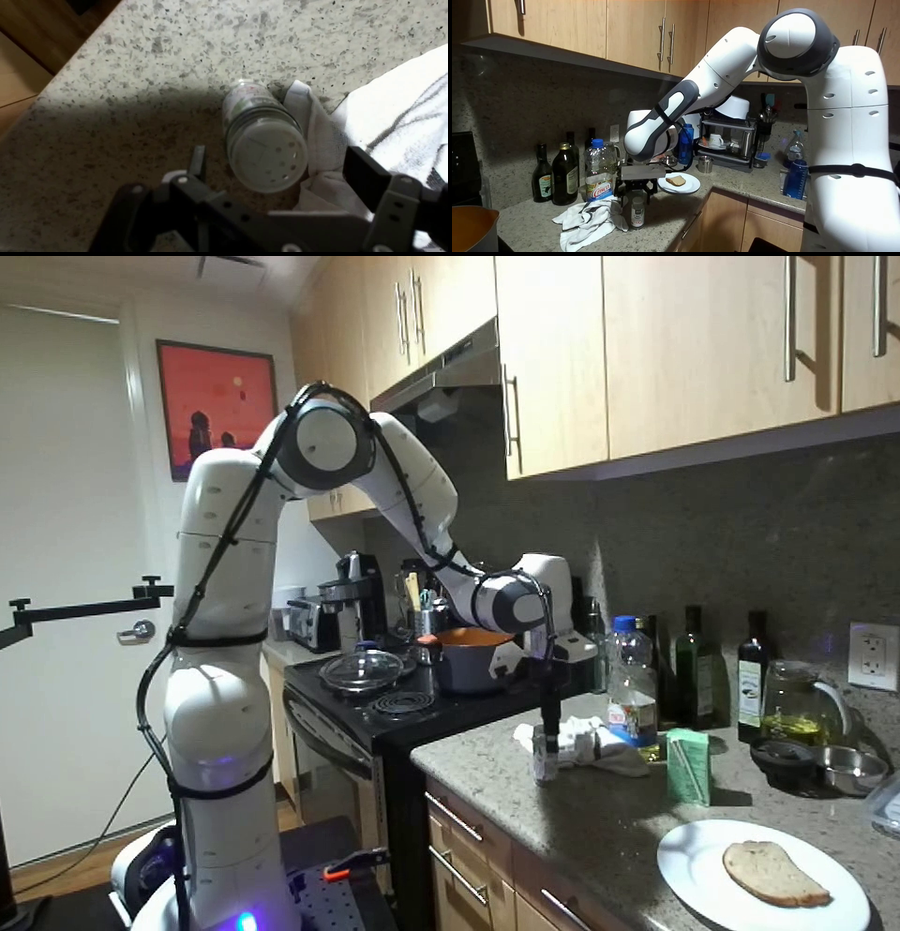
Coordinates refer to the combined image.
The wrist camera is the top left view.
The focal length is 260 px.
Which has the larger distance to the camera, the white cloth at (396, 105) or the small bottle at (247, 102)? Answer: the white cloth
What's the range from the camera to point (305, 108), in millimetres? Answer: about 224 millimetres
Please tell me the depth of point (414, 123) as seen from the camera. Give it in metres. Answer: about 0.224 metres
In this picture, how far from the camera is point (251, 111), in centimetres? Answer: about 13.5 centimetres
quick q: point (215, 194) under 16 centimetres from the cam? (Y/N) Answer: Y
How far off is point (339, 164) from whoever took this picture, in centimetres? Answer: about 23.5 centimetres
